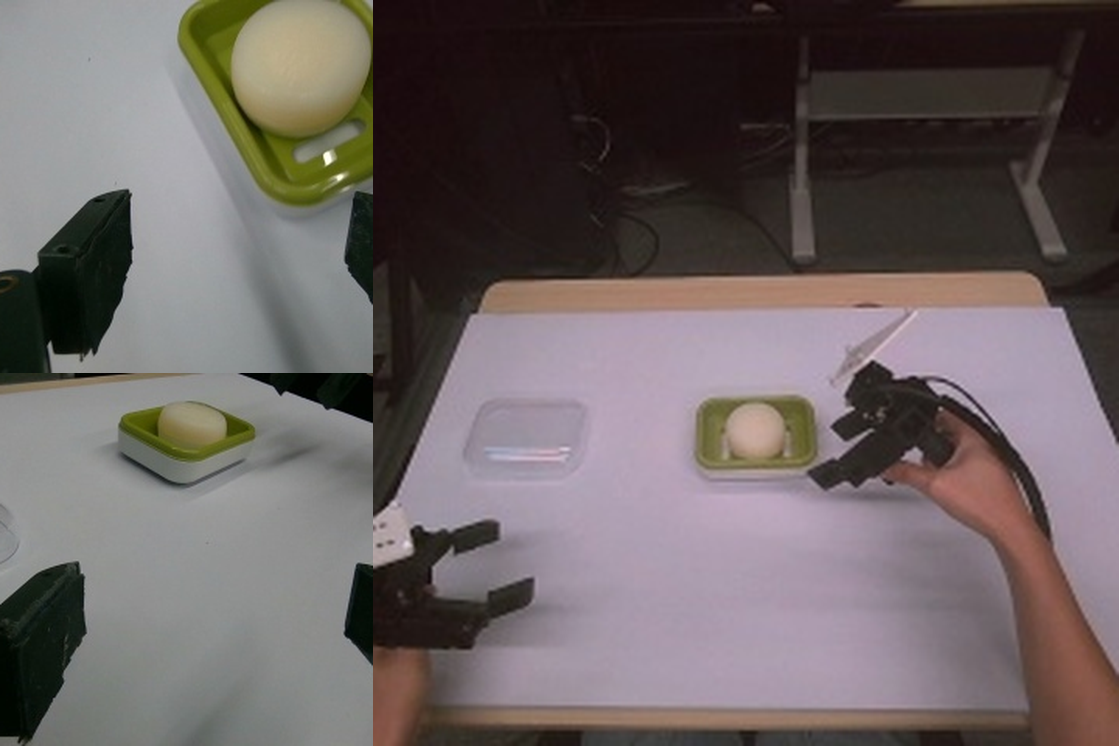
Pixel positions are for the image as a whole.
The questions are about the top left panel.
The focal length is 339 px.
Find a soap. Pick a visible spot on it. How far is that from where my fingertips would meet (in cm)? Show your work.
Where the fingertips would meet: at (232, 205), depth ≈ 11.2 cm
Soap: at (300, 65), depth ≈ 14.8 cm
Ahead = object depth − fingertip depth = 14.8 − 11.2 = 3.6 cm
Right of the fingertips ≈ 3.3 cm
Down from the fingertips ≈ -5.9 cm
Total distance = √(ahead² + right² + down²) = √(3.6² + 3.3² + (-5.9)²) = 7.7 cm
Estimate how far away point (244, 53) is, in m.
0.163
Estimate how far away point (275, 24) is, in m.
0.159
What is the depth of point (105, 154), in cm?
20.7
